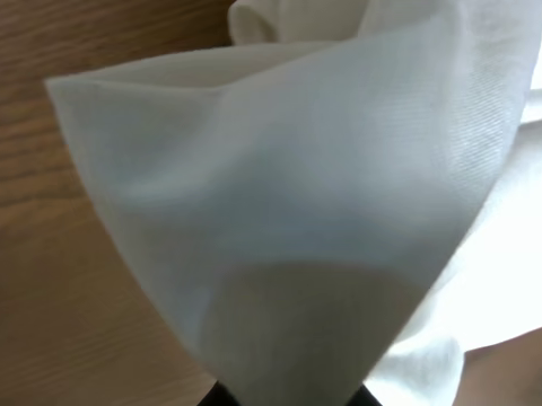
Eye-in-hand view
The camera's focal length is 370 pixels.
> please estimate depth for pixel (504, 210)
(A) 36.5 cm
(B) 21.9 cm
B
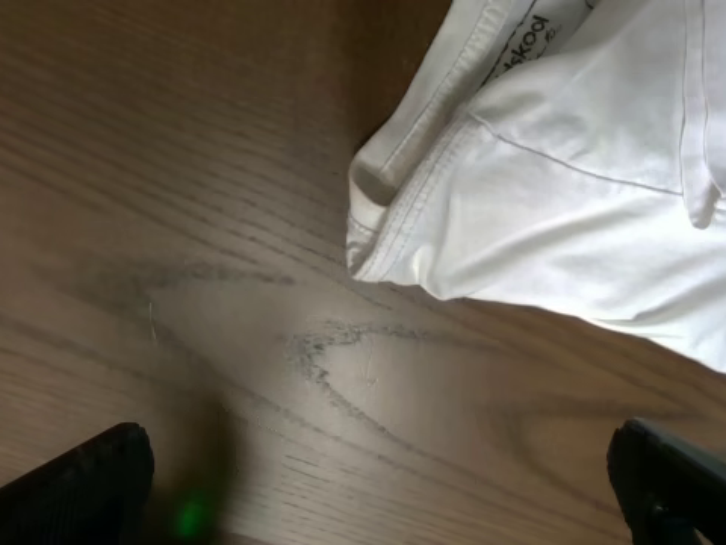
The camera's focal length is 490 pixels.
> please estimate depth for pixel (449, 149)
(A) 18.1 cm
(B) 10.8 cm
A
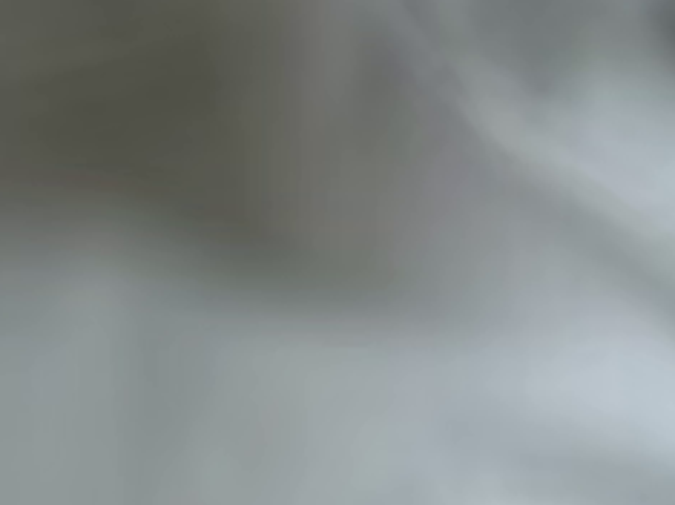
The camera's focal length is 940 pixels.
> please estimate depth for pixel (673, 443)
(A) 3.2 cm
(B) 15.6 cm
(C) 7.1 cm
B
